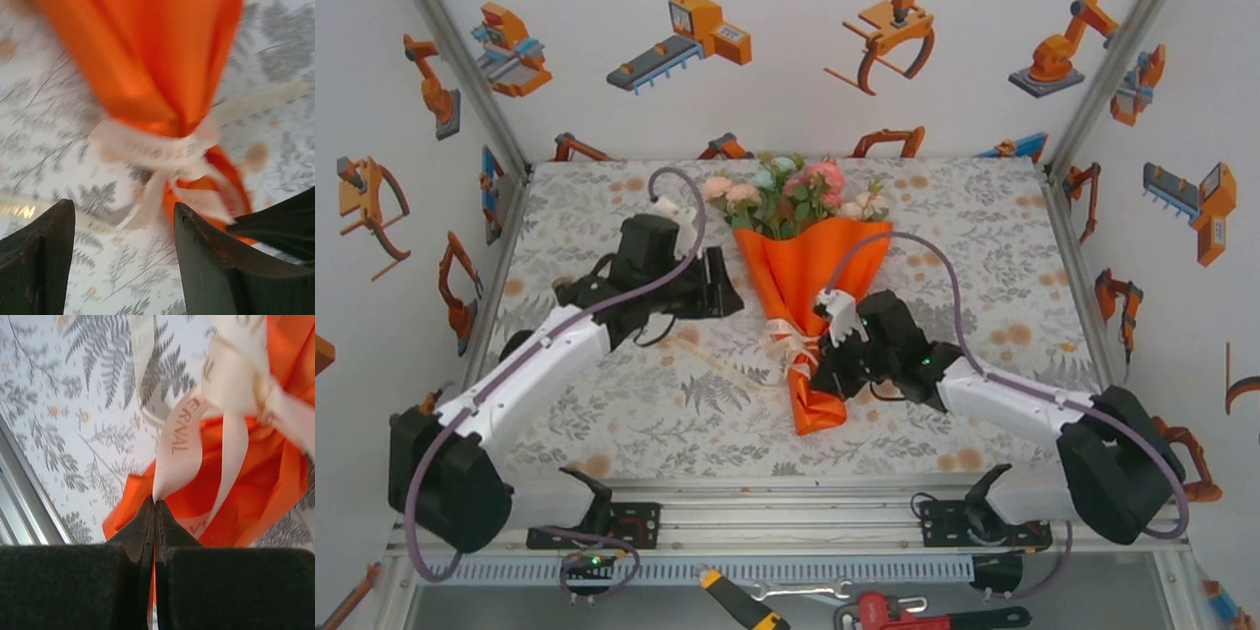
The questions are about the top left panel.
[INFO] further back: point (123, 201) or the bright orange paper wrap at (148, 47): point (123, 201)
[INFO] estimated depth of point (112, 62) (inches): 9.8
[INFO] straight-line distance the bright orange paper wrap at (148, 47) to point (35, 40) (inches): 4.0
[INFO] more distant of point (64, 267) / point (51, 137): point (51, 137)
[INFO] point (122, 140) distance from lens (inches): 12.0
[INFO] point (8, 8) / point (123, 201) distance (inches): 8.2
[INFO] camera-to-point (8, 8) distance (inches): 10.2
